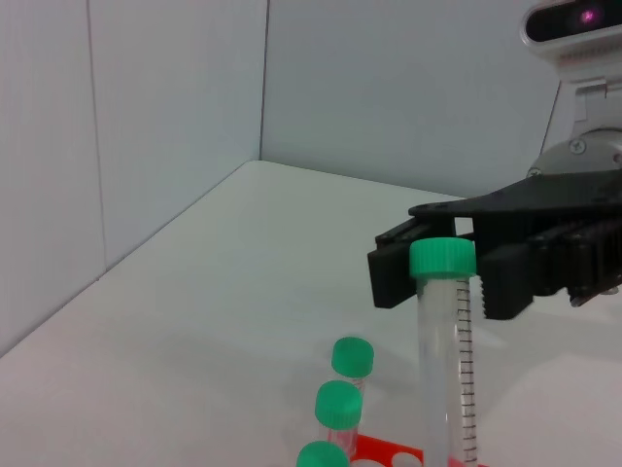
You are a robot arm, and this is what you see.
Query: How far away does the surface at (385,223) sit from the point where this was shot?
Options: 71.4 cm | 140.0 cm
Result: 71.4 cm
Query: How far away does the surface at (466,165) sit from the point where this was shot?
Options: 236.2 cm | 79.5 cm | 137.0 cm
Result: 79.5 cm
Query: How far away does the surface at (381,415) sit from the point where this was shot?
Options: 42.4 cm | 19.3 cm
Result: 42.4 cm
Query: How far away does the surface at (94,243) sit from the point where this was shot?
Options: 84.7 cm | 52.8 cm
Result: 52.8 cm
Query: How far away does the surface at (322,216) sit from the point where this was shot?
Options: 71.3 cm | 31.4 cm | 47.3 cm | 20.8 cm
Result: 71.3 cm
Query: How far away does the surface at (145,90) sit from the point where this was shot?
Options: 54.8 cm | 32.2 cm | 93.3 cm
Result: 54.8 cm
